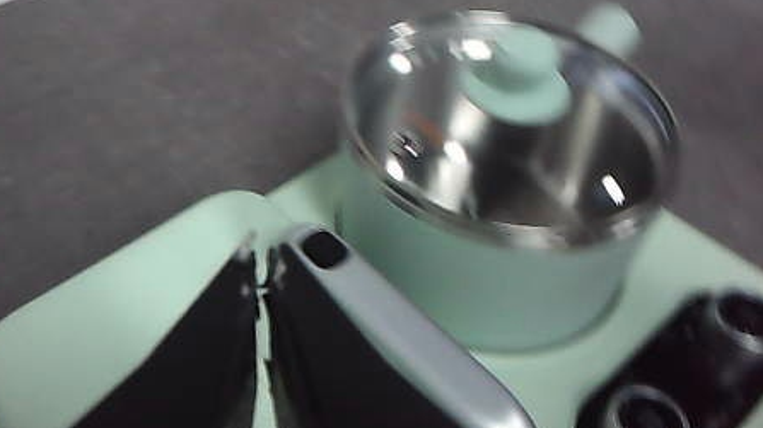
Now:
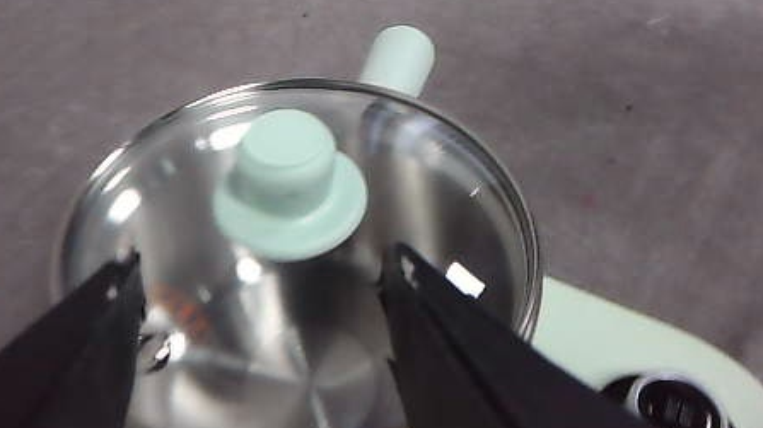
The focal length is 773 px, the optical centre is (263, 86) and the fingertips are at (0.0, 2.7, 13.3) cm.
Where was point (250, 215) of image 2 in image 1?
[486, 88]
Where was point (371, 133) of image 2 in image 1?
[574, 72]
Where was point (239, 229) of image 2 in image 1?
[477, 94]
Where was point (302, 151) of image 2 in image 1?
[536, 55]
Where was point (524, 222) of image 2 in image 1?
[677, 153]
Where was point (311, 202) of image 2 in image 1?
[532, 89]
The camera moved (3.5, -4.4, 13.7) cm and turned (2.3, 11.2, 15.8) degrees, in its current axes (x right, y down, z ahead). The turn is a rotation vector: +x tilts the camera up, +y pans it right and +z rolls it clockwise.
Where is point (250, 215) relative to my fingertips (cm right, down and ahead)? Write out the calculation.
In image 1: (486, 88)
Lens distortion: small
Corrected for the turn = (486, 88) rotated by (-2.3, -11.2, -15.8) degrees = (328, 80)
Parallax in y = 80 − 215 = -135 px
Pixels from centre = 80 − 86 = -6 px
Depth = (focal length × move down − pixels from centre × move ahead) ÷ parallax = (773 × (-4.4) − (-6) × 13.7) ÷ (-135) = (-3401.2 − (-82.2)) ÷ (-135) = -3319 ÷ (-135) = 24.6 cm
Right of the camera = (x − centre x) × depth ÷ focal length = (250 − 263) × 24.6 ÷ 773 = -0.4 cm
Down from the camera = (y − centre y) × depth ÷ focal length = (215 − 86) × 24.6 ÷ 773 = 4.1 cm
Offset = (right, down, depth) − fingertips = (-0.4, 4.1, 24.6) − (0.0, 2.7, 13.3) = (-0.4, 1.4, 11.3) cm
Between the fingers? no
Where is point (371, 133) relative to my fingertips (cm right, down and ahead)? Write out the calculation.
In image 1: (574, 72)
Lens distortion: small
Corrected for the turn = (574, 72) rotated by (-2.3, -11.2, -15.8) degrees = (400, 43)
Parallax in y = 43 − 133 = -90 px
Pixels from centre = 43 − 86 = -43 px
Depth = (focal length × move down − pixels from centre × move ahead) ÷ parallax = (773 × (-4.4) − (-43) × 13.7) ÷ (-90) = (-3401.2 − (-589.1)) ÷ (-90) = -2812.1 ÷ (-90) = 31.2 cm
Right of the camera = (x − centre x) × depth ÷ focal length = (371 − 263) × 31.2 ÷ 773 = 4.4 cm
Down from the camera = (y − centre y) × depth ÷ focal length = (133 − 86) × 31.2 ÷ 773 = 1.9 cm
Offset = (right, down, depth) − fingertips = (4.4, 1.9, 31.2) − (0.0, 2.7, 13.3) = (4.4, -0.8, 17.9) cm
Between the fingers? no
